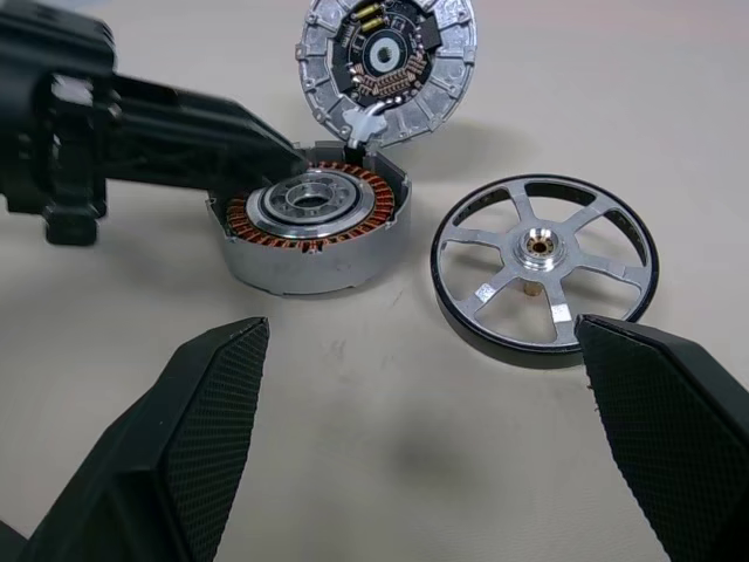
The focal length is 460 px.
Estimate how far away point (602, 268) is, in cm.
17.1
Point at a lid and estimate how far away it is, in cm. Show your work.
Pixel: (386, 67)
Edge pixels: (300, 74), (472, 74)
Size in the image = 472 - 300 = 172 px
Real size ~ 9.0 cm
Depth = focal length * real size / size in the image = 460 * 9.0 / 172 = 24.1 cm
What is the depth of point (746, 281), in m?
0.187
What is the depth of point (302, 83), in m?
0.242
